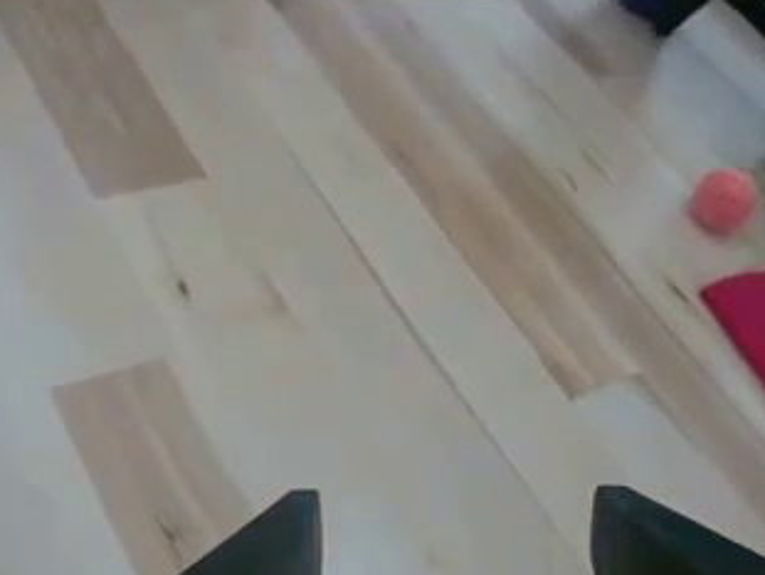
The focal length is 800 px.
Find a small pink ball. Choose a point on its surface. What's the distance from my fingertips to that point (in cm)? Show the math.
Where the fingertips would meet: at (460, 516), depth ≈ 10.9 cm
Small pink ball: at (721, 203), depth ≈ 41.0 cm
Ahead = object depth - fingertip depth = 41.0 - 10.9 = 30.1 cm
Right of the fingertips ≈ 16.4 cm
Down from the fingertips ≈ -10.9 cm
Distance = √(ahead² + right² + down²) = √(30.1² + 16.4² + (-10.9)²) = 36.0 cm
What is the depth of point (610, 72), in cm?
48.6
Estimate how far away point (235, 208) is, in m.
0.315
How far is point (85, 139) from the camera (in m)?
0.310
